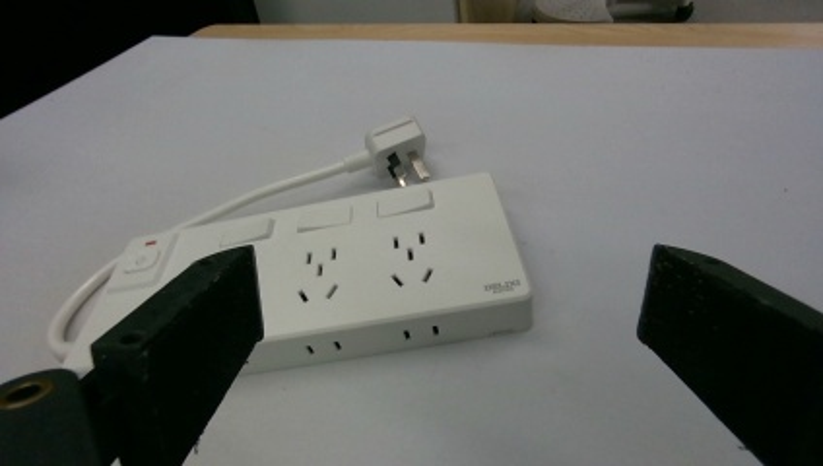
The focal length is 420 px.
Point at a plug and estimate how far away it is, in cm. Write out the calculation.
Location: (395, 140)
Edges: (374, 163), (423, 146)
Span in pixels = sqrt((423 - 374)^2 + (163 - 146)^2) = 52 px
Actual span: about 3.4 cm
Distance = focal length * actual span / span in pixels = 420 * 3.4 / 52 = 27.5 cm
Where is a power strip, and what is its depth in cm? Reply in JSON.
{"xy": [393, 272], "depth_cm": 19.3}
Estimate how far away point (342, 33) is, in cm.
53.9
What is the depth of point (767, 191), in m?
0.219
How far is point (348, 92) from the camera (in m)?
0.378
